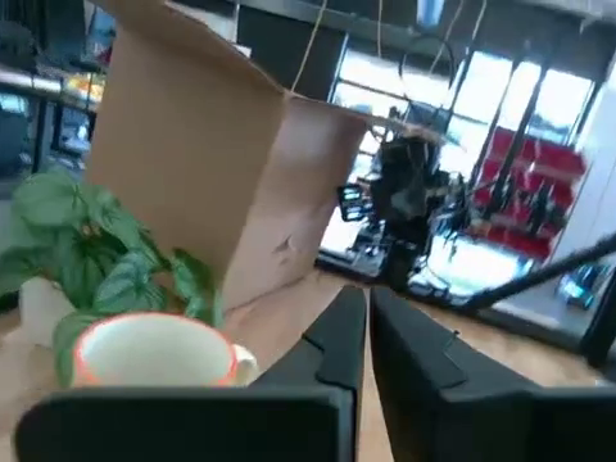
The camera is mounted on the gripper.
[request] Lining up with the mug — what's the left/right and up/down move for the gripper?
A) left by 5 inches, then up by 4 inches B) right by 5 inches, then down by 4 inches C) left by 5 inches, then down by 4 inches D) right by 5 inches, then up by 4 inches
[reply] C
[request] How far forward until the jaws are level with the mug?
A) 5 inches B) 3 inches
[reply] A
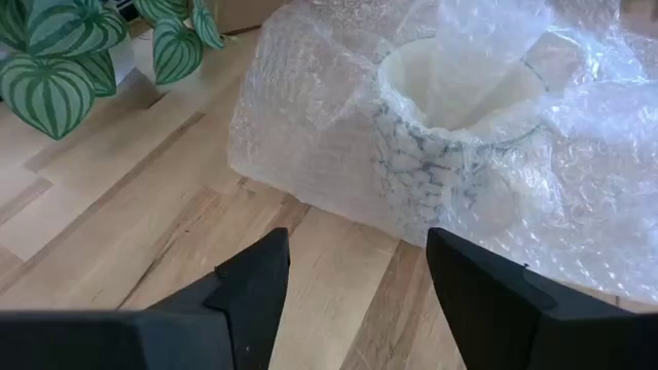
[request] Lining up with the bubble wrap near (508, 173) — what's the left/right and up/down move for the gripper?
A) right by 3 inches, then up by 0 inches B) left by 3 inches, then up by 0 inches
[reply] A
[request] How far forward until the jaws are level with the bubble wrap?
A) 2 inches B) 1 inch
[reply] A
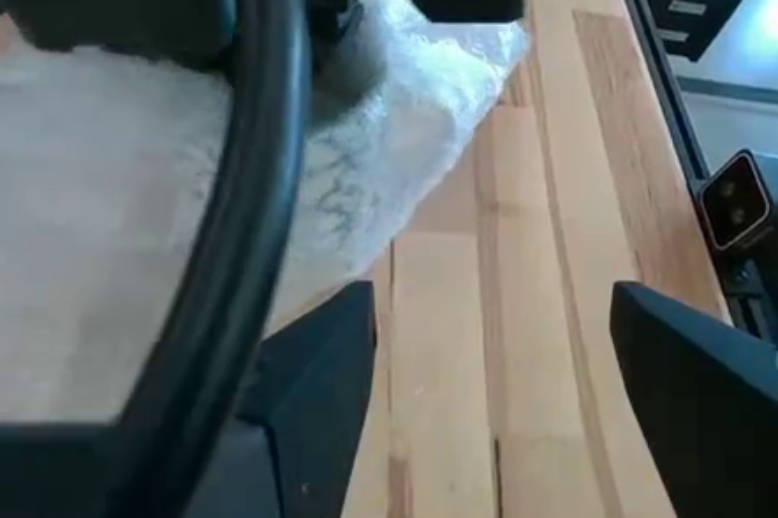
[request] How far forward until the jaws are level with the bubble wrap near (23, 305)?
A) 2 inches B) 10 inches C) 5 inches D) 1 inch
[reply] C
